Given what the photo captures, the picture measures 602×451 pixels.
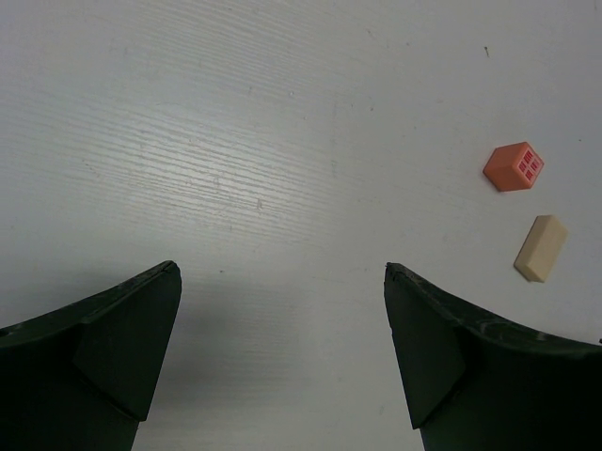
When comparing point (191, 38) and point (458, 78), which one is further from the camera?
point (458, 78)

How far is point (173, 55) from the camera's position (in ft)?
0.769

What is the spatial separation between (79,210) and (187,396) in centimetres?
13.5

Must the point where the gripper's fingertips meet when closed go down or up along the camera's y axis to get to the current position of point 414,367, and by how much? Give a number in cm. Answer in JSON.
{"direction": "down", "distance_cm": 2.6}

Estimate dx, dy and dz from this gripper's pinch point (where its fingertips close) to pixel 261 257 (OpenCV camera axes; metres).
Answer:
(-0.017, 0.003, 0.108)

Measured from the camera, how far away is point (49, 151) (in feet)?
0.690

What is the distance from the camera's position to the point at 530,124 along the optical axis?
354 mm

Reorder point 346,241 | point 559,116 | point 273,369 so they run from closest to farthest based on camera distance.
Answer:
point 273,369
point 346,241
point 559,116

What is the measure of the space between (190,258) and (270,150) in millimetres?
92

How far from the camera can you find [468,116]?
32.5 centimetres

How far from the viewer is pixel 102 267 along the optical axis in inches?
8.70

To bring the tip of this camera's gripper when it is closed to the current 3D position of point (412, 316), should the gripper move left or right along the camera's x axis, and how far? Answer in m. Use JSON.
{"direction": "right", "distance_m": 0.042}

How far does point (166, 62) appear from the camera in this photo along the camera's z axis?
0.765ft

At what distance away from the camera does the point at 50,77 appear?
0.210m

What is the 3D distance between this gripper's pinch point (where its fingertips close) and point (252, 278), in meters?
0.109

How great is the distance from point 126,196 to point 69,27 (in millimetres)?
103

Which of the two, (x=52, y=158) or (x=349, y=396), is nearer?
(x=52, y=158)

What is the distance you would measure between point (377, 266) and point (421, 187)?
0.077 meters

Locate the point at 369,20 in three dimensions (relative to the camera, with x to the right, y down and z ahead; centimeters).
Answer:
(5.9, -16.4, 28.7)

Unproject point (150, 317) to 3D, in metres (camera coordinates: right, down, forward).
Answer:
(-0.046, 0.028, 0.117)

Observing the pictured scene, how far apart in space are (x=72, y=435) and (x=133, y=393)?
0.084 ft

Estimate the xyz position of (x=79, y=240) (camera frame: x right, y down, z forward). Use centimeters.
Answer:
(-12.7, 0.6, 21.6)

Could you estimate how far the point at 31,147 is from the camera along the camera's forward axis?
207 mm

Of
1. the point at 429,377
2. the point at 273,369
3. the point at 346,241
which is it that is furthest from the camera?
the point at 346,241

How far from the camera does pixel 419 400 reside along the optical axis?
107mm

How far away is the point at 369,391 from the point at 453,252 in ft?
0.452

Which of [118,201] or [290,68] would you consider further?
[290,68]
